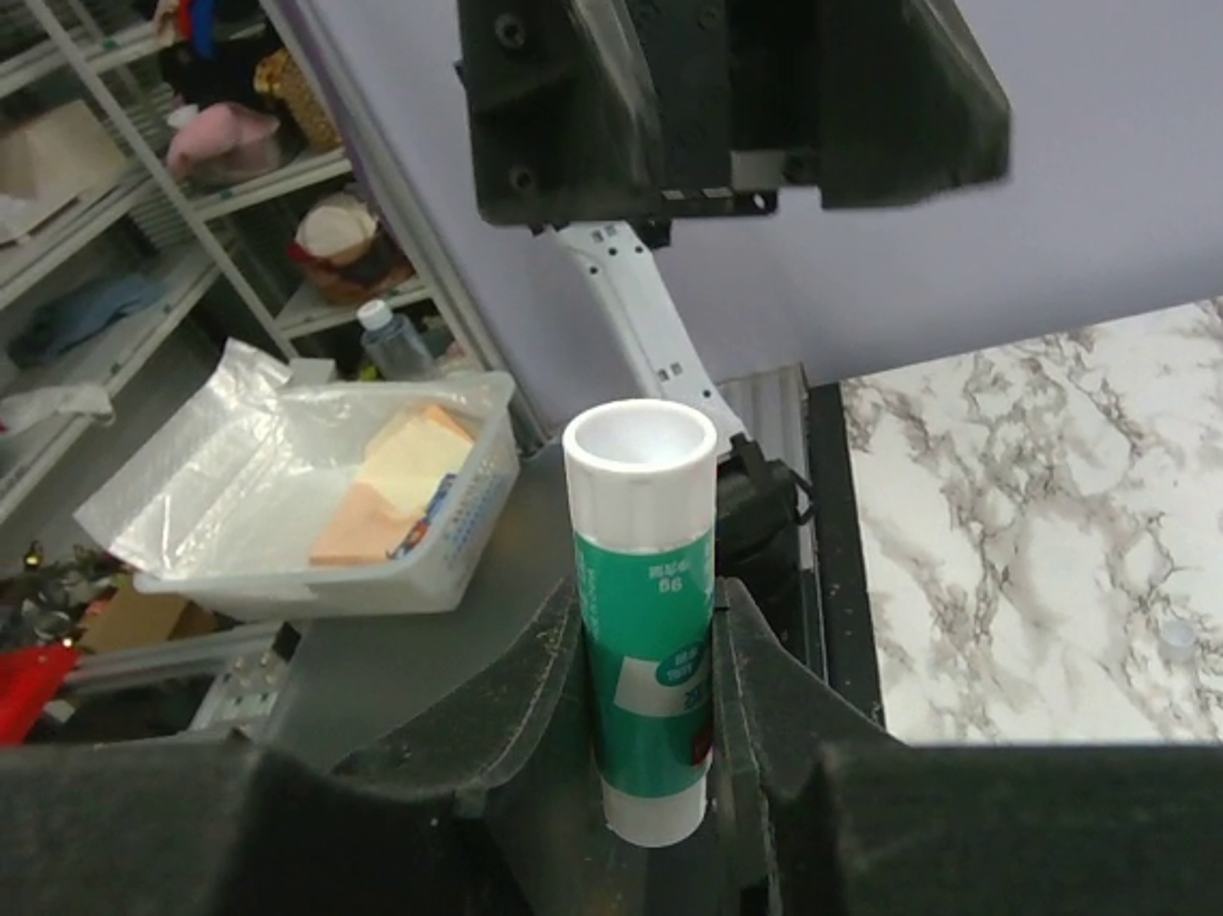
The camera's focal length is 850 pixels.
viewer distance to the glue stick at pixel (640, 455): 4 in.
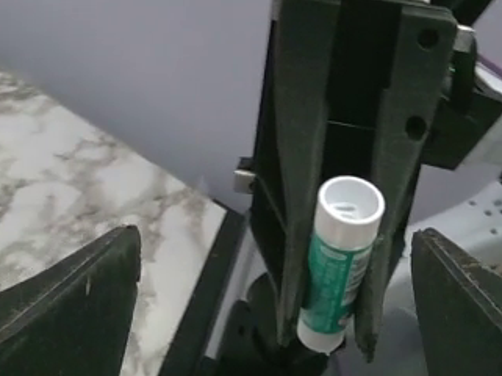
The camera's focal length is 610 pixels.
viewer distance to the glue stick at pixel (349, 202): 7 in.
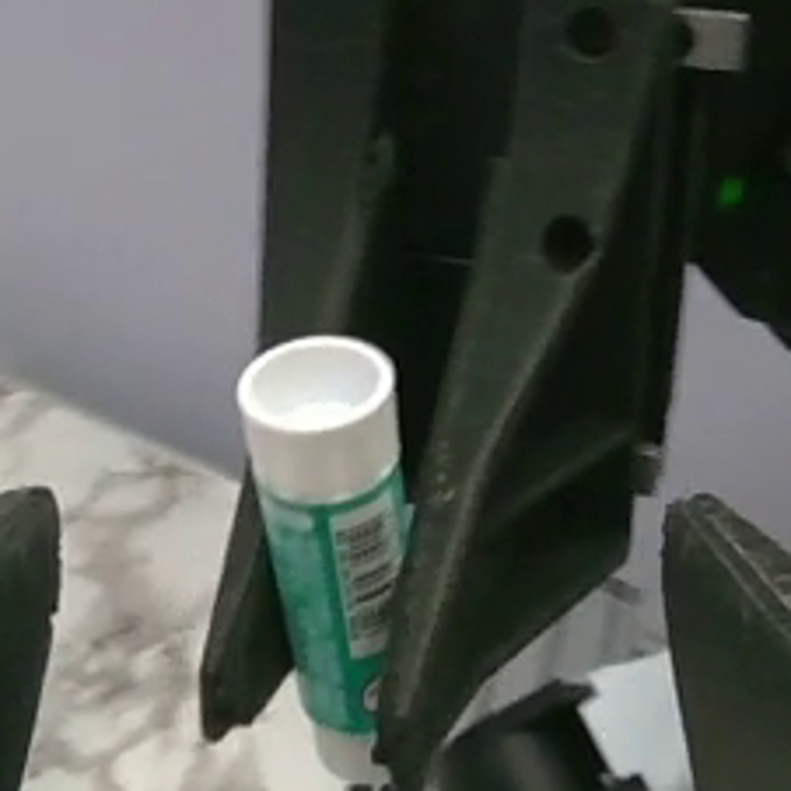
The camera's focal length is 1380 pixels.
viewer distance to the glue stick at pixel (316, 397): 7 in.
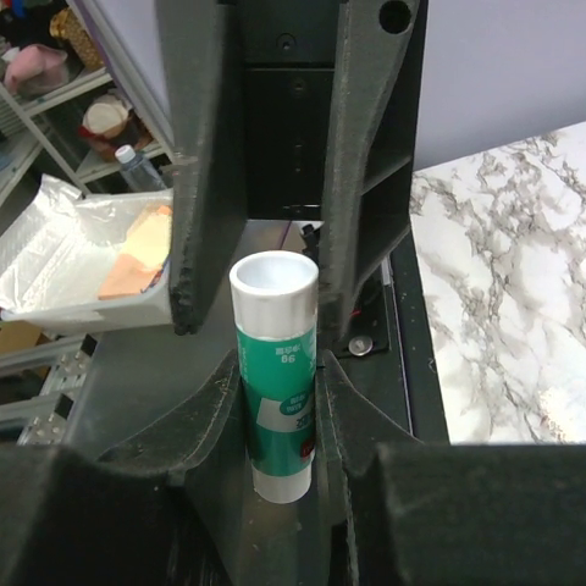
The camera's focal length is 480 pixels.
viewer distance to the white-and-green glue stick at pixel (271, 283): 4 in.
